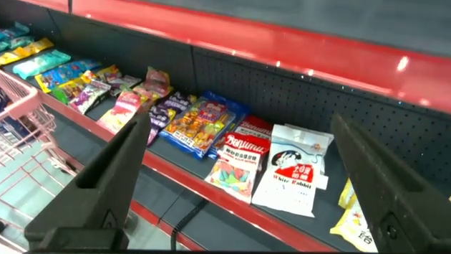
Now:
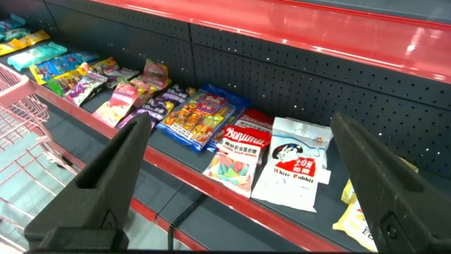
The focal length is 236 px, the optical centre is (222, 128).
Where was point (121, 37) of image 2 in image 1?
[123, 46]
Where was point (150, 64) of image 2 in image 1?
[152, 71]
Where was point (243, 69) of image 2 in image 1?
[242, 77]
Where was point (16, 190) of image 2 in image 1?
[22, 195]
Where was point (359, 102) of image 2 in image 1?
[354, 109]
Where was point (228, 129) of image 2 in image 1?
[229, 136]
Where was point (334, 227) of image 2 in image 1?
[331, 231]
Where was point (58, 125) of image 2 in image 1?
[62, 131]
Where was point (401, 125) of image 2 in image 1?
[396, 131]
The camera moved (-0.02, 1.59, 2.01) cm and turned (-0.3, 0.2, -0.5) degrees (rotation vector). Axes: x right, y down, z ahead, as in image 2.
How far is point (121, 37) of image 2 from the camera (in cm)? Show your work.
Match in image 1: (123, 46)
Lens distortion: small
Without the rotation = (123, 46) rotated by (0.3, -0.2, 0.5) degrees = (123, 44)
Shift in y = 44 - 37 = 7 px, too small to triangulate
Depth by eye: about 88.5 cm
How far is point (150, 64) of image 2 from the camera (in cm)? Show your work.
Match in image 1: (152, 71)
Lens distortion: small
Without the rotation = (152, 71) rotated by (0.3, -0.2, 0.5) degrees = (152, 69)
Shift in y = 69 - 64 = 5 px, too small to triangulate
Depth by eye: about 88.5 cm
